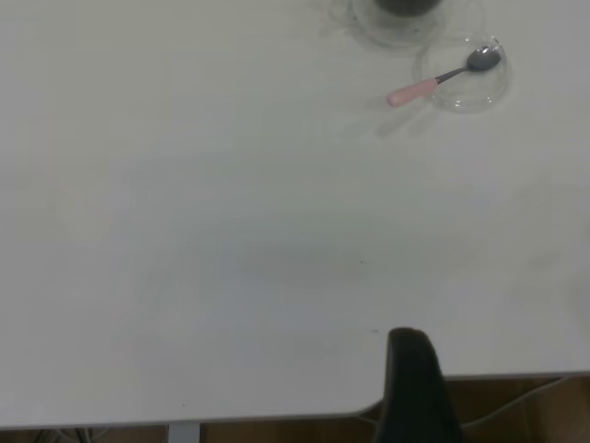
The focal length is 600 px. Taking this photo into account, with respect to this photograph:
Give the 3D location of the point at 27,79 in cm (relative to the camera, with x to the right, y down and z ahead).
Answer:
(-25.2, -13.4, 58.3)

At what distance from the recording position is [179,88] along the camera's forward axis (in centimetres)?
57.6

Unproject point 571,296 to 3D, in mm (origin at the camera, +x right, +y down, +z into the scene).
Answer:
(219, 59, 478)

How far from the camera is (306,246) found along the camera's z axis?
0.502 metres

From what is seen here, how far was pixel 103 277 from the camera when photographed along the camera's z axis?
0.495m

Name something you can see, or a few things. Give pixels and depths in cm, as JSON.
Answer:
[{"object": "spoon", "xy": [440, 79], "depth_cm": 56.9}]

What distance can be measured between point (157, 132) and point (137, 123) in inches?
0.85

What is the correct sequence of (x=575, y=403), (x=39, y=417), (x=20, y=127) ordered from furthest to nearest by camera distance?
(x=575, y=403) → (x=20, y=127) → (x=39, y=417)

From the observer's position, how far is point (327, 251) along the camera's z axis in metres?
0.500

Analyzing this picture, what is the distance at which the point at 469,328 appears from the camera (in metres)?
0.469

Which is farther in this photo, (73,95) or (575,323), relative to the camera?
(73,95)

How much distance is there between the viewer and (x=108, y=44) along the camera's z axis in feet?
1.968

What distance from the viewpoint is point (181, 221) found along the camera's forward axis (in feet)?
1.691

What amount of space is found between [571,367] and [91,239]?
39.3 centimetres

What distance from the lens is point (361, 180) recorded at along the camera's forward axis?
0.528m

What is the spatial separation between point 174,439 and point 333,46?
87.0cm

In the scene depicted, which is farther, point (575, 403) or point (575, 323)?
point (575, 403)

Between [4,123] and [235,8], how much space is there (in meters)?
0.246
